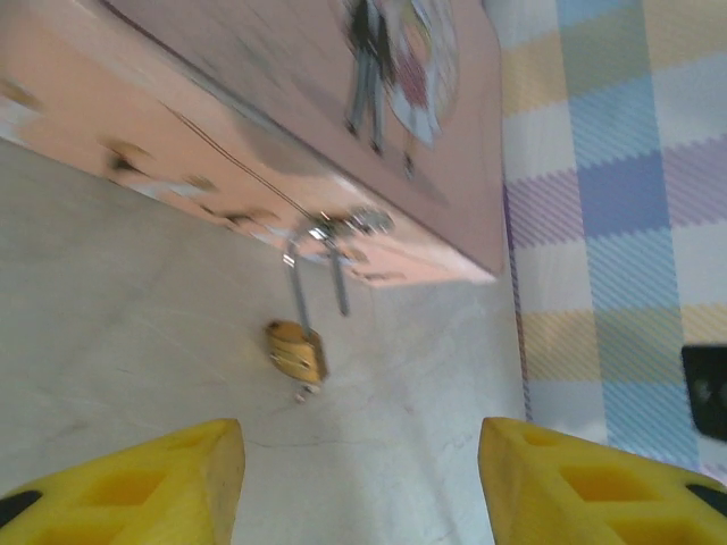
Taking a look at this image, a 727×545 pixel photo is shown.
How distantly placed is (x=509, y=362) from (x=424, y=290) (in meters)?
0.205

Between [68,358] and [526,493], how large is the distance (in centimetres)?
15.4

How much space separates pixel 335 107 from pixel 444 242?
0.280 ft

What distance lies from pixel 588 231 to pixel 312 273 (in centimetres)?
42.4

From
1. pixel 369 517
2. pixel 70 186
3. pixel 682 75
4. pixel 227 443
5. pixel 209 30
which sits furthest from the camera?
pixel 682 75

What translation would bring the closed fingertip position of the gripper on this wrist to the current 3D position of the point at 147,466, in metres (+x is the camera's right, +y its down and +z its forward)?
(-0.034, -0.005, -0.023)

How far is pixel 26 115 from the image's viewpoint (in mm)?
131

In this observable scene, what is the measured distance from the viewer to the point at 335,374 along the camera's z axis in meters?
0.267

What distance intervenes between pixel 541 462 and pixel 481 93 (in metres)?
0.242

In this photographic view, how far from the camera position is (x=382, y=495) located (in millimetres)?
292

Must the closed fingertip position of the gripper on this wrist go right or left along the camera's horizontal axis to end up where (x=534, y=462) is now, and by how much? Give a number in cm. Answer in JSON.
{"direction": "right", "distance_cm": 2.7}

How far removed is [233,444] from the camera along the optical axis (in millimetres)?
85

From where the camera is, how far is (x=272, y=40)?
13.1 cm

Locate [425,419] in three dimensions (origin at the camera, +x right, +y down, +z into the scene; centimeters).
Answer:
(5.3, 11.3, 34.5)

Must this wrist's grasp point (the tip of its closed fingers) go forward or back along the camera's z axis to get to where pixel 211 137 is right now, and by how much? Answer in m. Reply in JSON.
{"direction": "forward", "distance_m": 0.041}

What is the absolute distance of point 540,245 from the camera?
1.897ft

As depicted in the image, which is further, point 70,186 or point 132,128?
point 70,186

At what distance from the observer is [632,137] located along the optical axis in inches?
20.17

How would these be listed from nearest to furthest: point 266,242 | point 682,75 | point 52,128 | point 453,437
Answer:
point 52,128 < point 266,242 < point 453,437 < point 682,75

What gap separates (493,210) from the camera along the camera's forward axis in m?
0.258

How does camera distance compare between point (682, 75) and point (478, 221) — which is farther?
point (682, 75)

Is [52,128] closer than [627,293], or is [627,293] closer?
[52,128]

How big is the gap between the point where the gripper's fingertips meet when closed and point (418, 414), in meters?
0.260

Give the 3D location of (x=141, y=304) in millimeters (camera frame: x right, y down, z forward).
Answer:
(-86, 12, 177)

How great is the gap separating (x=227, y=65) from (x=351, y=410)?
0.213 metres

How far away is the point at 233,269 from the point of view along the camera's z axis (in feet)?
0.705

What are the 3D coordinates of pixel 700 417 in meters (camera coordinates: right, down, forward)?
(0.153, 0.064, 0.197)
